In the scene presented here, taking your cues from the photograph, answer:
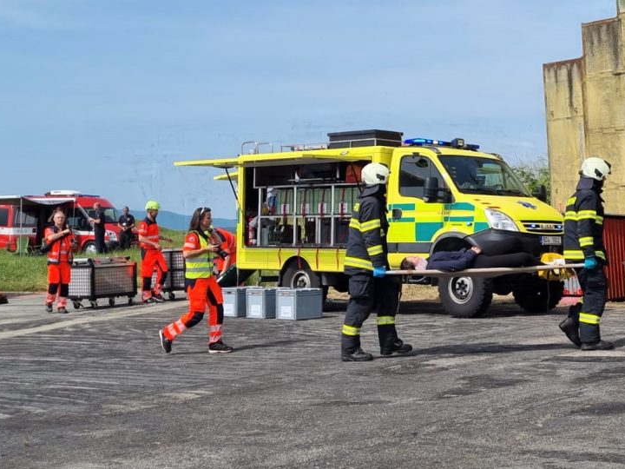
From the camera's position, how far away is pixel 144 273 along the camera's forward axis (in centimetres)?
1992

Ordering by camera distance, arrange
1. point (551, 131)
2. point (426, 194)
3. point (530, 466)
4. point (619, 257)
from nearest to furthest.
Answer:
1. point (530, 466)
2. point (426, 194)
3. point (619, 257)
4. point (551, 131)

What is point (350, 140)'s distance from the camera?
17332mm

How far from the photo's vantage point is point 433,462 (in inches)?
242

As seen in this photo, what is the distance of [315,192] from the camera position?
17636 millimetres

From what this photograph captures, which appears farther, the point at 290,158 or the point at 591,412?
the point at 290,158

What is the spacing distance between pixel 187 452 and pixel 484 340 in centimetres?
650

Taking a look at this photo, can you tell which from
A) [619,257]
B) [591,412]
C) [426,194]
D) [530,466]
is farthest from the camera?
[619,257]

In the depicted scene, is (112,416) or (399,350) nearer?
(112,416)

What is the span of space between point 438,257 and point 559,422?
5.73 meters

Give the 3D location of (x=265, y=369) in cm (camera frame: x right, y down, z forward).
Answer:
(-48, 137, 1065)

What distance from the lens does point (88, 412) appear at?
27.6 ft

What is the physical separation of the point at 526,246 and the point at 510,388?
6.43 m

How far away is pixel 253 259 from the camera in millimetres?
18460

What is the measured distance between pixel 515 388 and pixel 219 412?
2479 mm

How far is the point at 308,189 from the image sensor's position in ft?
58.2

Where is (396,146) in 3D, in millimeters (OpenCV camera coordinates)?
(1377, -1448, 17163)

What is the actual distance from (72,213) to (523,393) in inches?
1187

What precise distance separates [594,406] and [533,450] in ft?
5.21

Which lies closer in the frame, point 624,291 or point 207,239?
point 207,239

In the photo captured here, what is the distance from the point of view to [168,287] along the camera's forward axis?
20497 millimetres

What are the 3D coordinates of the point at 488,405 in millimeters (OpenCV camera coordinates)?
(1344, 1305, 7962)

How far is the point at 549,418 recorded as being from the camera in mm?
7348
